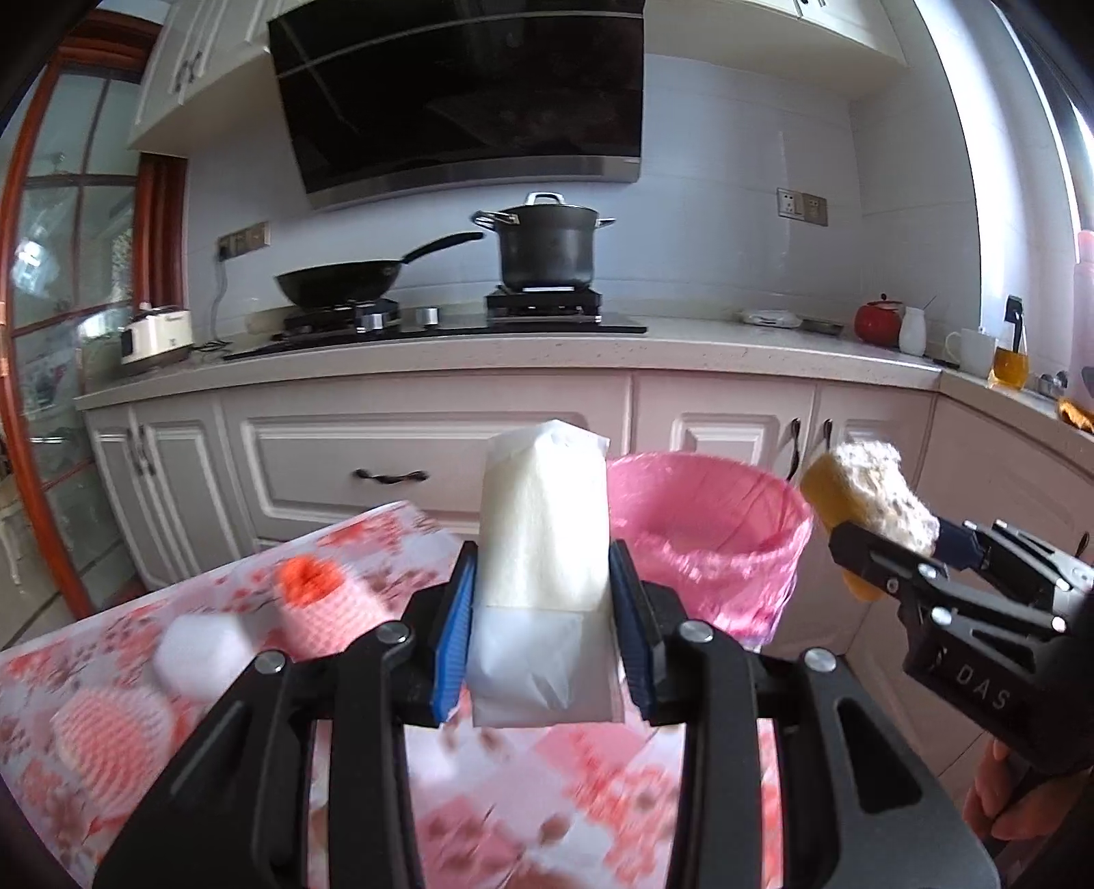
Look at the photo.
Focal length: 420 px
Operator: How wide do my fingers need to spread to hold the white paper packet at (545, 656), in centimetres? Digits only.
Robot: 3.6
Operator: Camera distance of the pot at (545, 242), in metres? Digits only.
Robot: 0.706
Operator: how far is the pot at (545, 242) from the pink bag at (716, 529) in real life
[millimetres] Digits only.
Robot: 566
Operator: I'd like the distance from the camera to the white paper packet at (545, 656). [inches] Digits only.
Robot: 3.9
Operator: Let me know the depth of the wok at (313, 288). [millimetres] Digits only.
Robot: 743
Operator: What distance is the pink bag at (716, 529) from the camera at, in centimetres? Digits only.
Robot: 50.5
